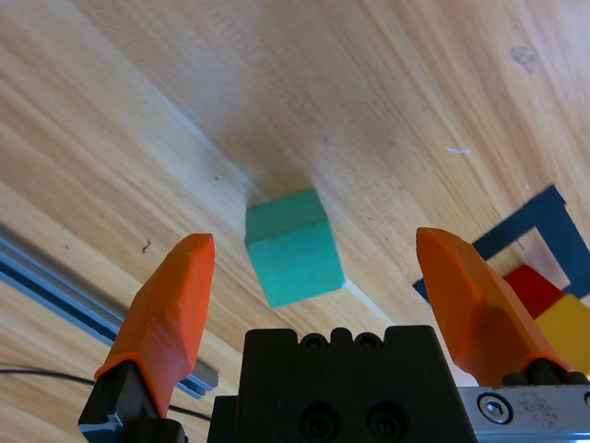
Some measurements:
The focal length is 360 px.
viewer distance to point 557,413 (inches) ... 2.6
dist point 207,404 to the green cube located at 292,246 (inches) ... 6.7
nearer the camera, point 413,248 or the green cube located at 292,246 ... green cube located at 292,246
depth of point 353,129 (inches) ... 7.4
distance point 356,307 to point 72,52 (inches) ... 8.2
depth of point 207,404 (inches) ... 10.5
